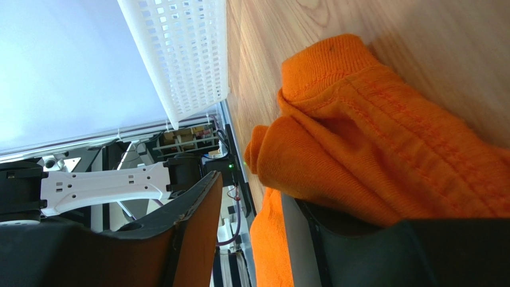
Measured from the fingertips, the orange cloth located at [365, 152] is 3.2in away.
